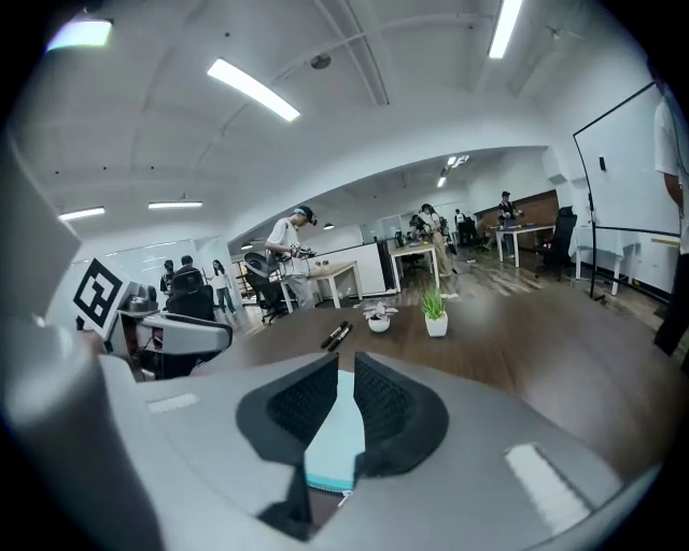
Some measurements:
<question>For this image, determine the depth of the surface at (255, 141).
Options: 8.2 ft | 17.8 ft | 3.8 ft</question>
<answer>8.2 ft</answer>
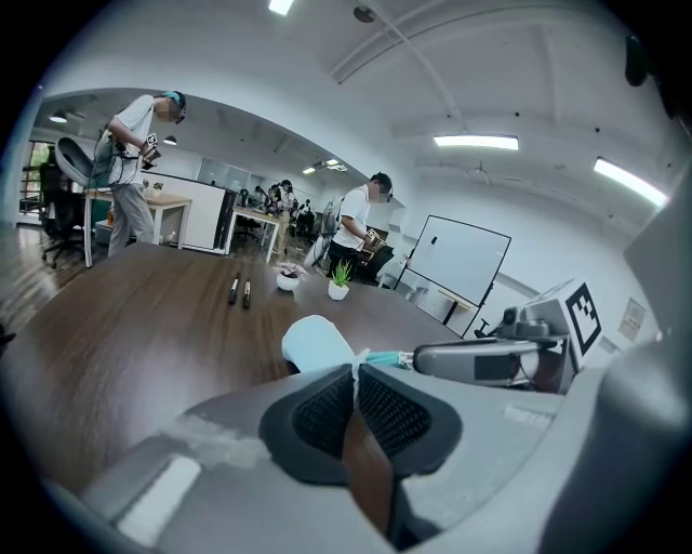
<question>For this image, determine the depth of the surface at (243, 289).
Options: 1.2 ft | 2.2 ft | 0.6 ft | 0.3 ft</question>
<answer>1.2 ft</answer>
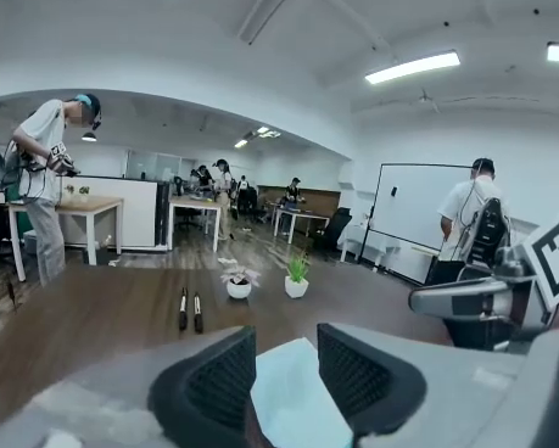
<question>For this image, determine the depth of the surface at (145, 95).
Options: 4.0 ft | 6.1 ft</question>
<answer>6.1 ft</answer>
